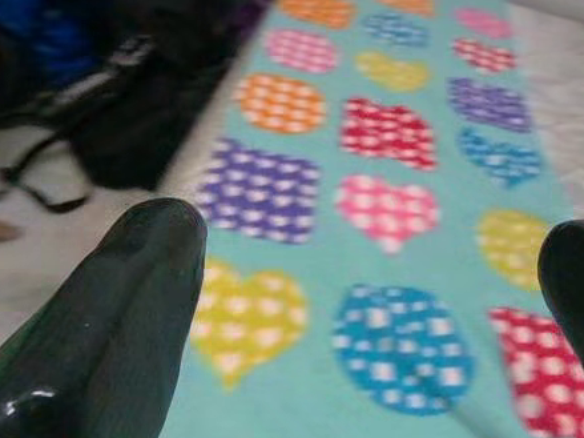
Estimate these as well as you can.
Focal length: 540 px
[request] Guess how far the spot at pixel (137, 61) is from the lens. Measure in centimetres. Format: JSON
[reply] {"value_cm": 113.5}
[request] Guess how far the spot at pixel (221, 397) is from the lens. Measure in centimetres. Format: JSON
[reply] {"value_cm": 44.5}
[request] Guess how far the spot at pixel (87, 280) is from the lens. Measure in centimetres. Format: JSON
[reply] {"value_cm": 7.3}
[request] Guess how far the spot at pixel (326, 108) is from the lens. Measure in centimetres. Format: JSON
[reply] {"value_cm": 76.3}
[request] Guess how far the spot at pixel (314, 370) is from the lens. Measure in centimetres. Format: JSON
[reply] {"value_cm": 47.2}
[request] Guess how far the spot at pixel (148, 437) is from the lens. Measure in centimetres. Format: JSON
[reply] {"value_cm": 8.1}
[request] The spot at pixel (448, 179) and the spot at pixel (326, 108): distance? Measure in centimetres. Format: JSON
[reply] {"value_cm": 20.2}
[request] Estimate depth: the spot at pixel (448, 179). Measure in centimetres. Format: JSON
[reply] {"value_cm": 69.7}
